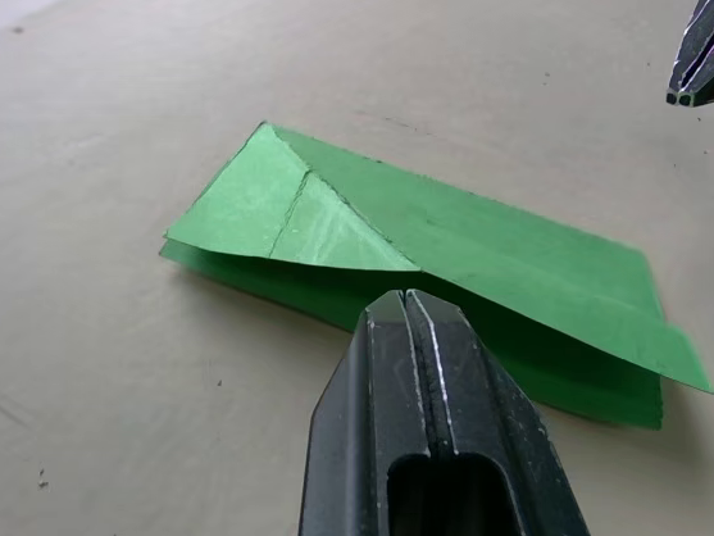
Query: How far does point (274, 272) lie from the point of view of this shot in inches? Just the number.
Result: 5.8
Query: farther from camera: point (53, 99) or point (131, 487)?
Result: point (53, 99)
Query: How much distance separates the camera from point (428, 30) in inches? Just the number.
Result: 9.5
